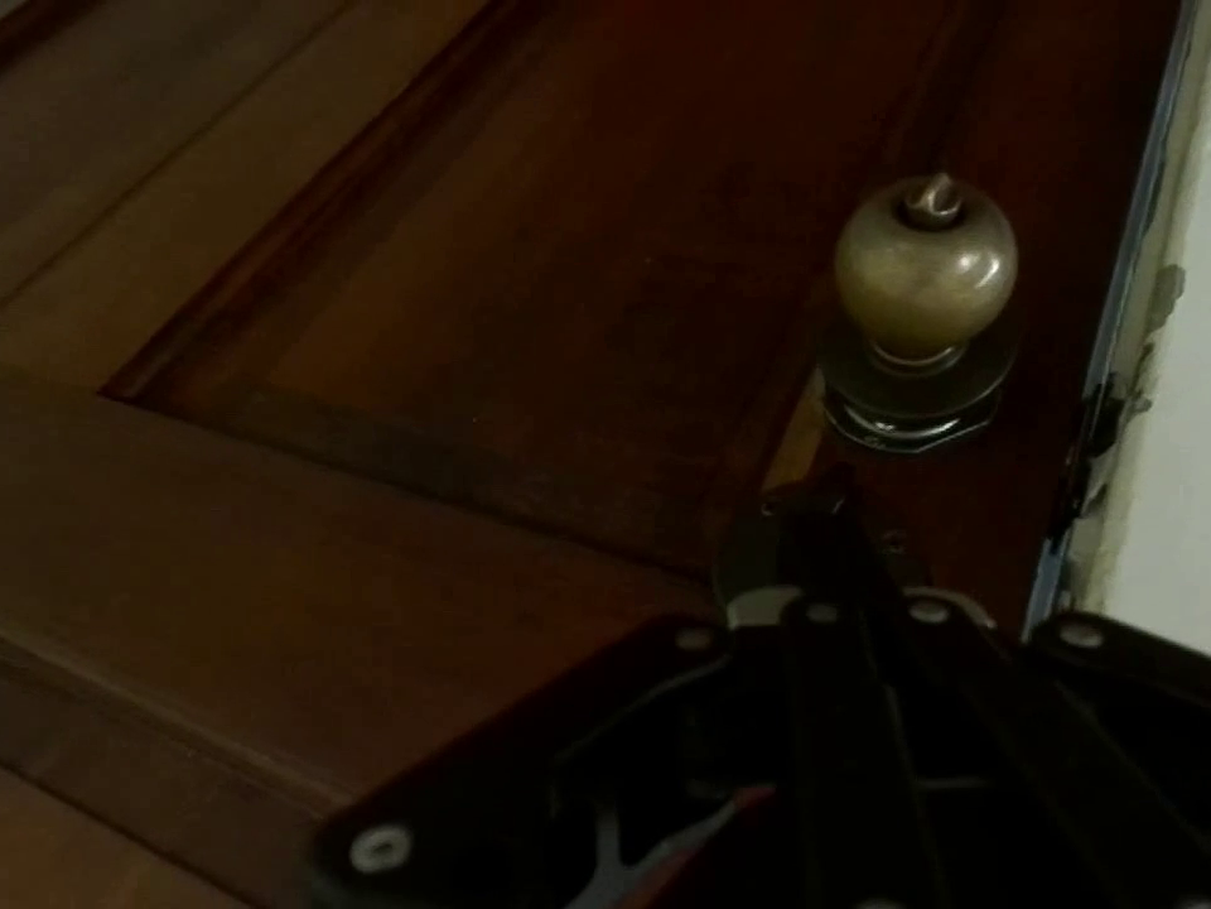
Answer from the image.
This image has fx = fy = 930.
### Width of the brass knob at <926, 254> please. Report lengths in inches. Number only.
2.0

